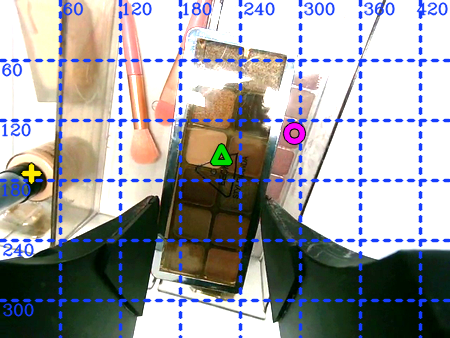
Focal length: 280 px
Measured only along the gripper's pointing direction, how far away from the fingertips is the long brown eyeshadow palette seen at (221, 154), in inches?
0.6

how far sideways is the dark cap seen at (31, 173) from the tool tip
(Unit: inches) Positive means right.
-4.6

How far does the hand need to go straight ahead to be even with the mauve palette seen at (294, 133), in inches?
2.9

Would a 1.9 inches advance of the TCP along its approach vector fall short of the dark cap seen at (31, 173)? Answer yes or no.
no

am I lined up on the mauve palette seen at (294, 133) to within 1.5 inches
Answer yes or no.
no

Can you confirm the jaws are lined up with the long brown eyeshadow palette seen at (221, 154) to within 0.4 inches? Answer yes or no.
no

